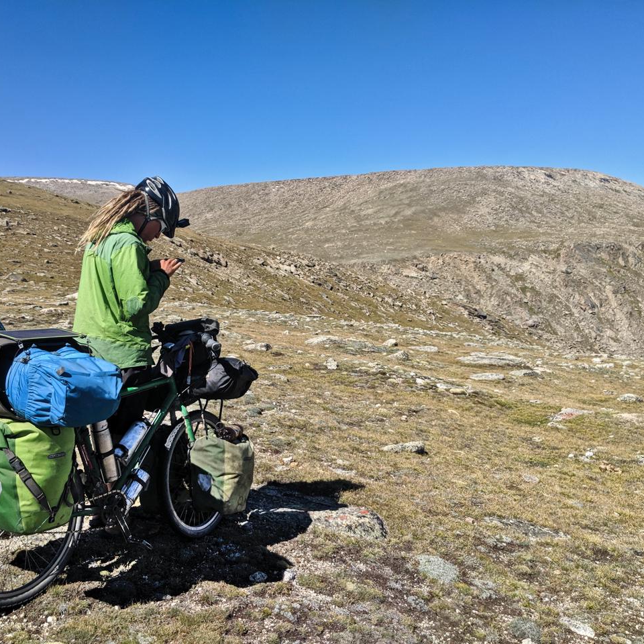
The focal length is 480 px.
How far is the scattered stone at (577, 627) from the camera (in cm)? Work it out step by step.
Endpoints: (560, 620), (594, 633)
Physical span ≈ 36.9 cm
Span in the image = √((594 − 560)² + (633 − 620)²) = 36 px
Depth = focal length × physical span / span in the image = 480 × 36.9 / 36 = 492.0 cm
